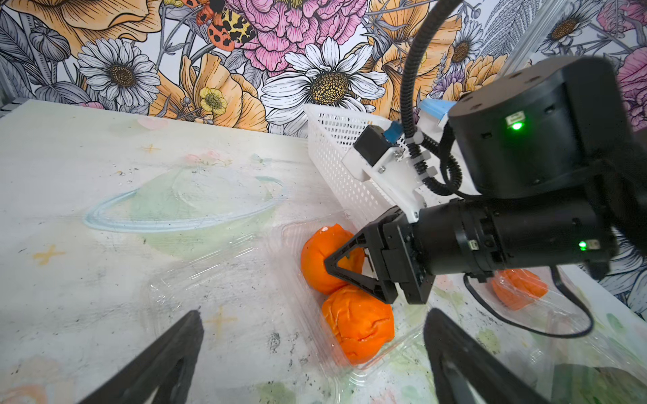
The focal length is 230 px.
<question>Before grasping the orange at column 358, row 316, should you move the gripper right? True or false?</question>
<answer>true</answer>
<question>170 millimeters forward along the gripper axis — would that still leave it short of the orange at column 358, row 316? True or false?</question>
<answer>false</answer>
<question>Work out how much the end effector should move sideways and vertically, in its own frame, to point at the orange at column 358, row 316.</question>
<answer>right: 39 millimeters, down: 100 millimeters</answer>
